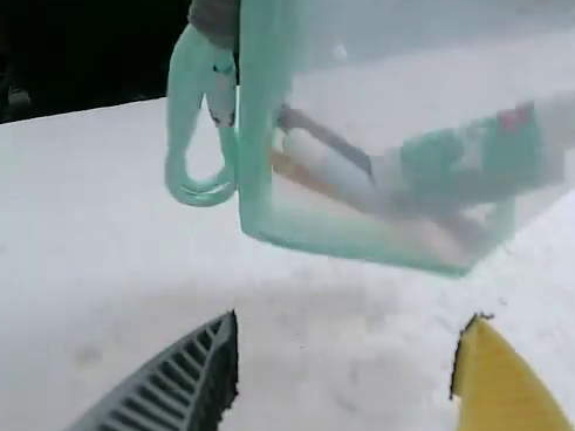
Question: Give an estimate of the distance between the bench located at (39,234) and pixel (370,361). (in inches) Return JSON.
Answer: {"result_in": 9.8}

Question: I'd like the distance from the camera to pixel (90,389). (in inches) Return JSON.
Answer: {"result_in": 11.5}

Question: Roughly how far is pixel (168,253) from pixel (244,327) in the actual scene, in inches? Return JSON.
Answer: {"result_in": 3.3}

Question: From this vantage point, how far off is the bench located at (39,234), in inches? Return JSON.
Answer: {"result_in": 14.9}

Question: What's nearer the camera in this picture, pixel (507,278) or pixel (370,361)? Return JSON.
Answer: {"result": "pixel (370,361)"}

